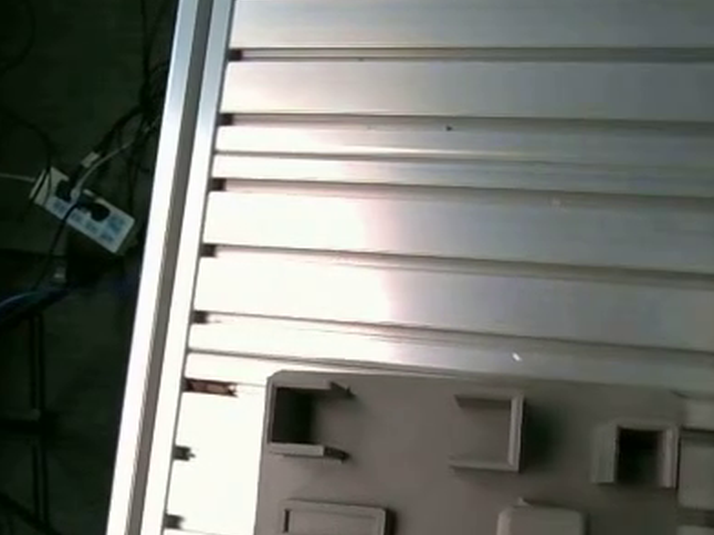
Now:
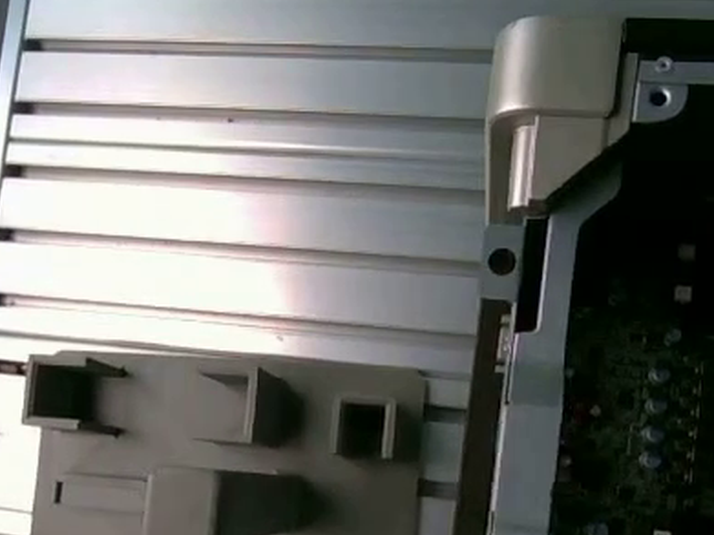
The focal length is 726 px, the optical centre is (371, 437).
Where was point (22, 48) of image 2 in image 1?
[227, 58]
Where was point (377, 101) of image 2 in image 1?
[615, 106]
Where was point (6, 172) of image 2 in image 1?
[212, 186]
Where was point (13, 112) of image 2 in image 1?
[218, 124]
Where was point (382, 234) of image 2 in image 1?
[626, 247]
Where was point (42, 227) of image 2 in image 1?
[251, 242]
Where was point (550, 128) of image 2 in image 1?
out of view
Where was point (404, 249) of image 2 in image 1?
[652, 262]
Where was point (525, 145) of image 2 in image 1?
out of view
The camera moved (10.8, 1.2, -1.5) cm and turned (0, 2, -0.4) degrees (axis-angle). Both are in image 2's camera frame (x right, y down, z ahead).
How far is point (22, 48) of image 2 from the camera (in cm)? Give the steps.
Match in image 1: (227, 58)
Lens distortion: small
With the camera's turn undone = (227, 58) rotated by (0, -2, 0.4) degrees = (203, 54)
Shift in x = 203 - 22 = 181 px
Pixels from centre = 203 - 371 = -168 px
Depth = (focal length · move right - pixels from centre · move ahead) / shift = (726 · 10.8 - (-168) · (-1.5)) / 181 = (7840.8 - 252) / 181 = 7588.8 / 181 = 41.9 cm
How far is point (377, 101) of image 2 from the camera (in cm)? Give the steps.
Match in image 1: (615, 106)
Lens distortion: small
With the camera's turn undone = (615, 106) rotated by (0, -2, 0.4) degrees = (589, 111)
Shift in x = 589 - 377 = 212 px
Pixels from centre = 589 - 371 = 218 px
Depth = (focal length · move right - pixels from centre · move ahead) / shift = (726 · 10.8 - 218 · (-1.5)) / 212 = (7840.8 - (-327)) / 212 = 8167.8 / 212 = 38.5 cm
